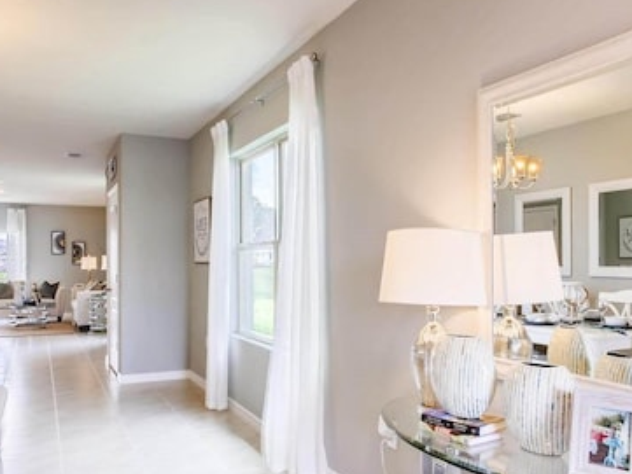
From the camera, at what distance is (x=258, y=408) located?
439 cm

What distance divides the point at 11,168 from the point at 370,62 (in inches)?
273

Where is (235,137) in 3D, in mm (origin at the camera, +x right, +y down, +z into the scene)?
(-677, -831, 4869)

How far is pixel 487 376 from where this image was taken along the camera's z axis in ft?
5.61

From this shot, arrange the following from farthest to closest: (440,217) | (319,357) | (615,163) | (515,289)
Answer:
1. (319,357)
2. (440,217)
3. (515,289)
4. (615,163)

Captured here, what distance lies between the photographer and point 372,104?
9.44ft

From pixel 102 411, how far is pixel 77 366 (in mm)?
2387

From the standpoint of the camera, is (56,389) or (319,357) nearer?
(319,357)

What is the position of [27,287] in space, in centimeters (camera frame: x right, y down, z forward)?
(-649, 115, 1283)

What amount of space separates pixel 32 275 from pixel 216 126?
10022mm

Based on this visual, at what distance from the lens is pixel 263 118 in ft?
14.1

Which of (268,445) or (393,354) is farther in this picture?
(268,445)

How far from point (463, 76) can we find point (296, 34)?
1.54 m

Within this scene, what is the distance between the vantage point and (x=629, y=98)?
160 cm

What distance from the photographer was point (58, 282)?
13137 mm

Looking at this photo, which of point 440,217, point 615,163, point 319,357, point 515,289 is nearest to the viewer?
point 615,163

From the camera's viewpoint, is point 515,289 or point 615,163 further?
point 515,289

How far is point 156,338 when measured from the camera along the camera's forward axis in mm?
6105

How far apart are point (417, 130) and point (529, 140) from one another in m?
0.67

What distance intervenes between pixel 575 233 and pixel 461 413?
0.65 metres

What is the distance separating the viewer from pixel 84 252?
1351 centimetres

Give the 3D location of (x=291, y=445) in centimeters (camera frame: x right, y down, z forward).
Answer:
(-14, 121, 328)

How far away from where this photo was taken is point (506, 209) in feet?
6.54
